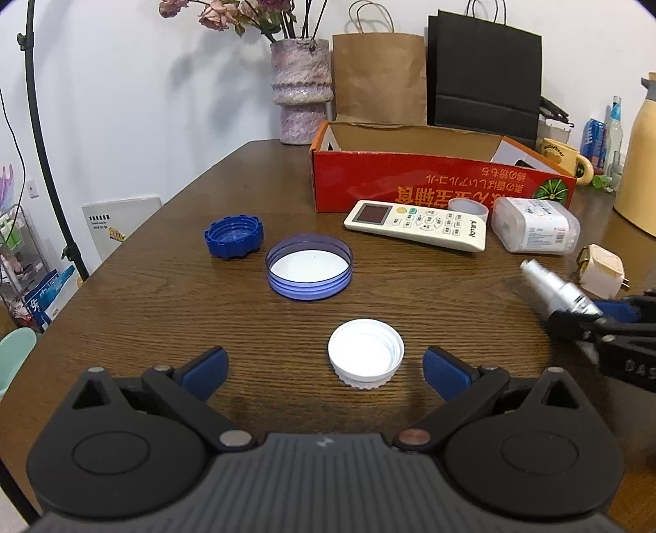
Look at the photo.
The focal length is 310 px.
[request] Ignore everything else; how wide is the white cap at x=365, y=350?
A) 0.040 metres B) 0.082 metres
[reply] A
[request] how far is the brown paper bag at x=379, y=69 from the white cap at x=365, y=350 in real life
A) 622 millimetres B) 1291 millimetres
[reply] A
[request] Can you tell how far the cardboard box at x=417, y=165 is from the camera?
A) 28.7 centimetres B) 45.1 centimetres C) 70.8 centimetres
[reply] A
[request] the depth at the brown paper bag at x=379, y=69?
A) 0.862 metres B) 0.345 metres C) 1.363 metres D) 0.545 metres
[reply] D
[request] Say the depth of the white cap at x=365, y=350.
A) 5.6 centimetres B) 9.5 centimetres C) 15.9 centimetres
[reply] C
